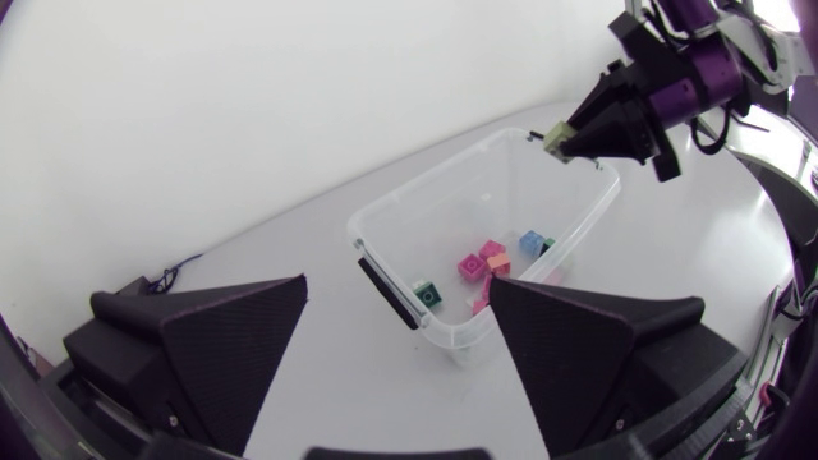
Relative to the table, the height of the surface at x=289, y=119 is 8.3 inches.
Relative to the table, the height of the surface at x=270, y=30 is 16.4 inches.
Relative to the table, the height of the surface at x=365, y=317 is 0.0 inches.
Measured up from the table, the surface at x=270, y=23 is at 16.9 inches.
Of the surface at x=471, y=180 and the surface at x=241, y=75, the surface at x=241, y=75 is higher.
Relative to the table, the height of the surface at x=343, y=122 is 5.9 inches.
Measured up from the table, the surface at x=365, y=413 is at 0.0 inches.
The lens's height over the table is 14.5 inches.
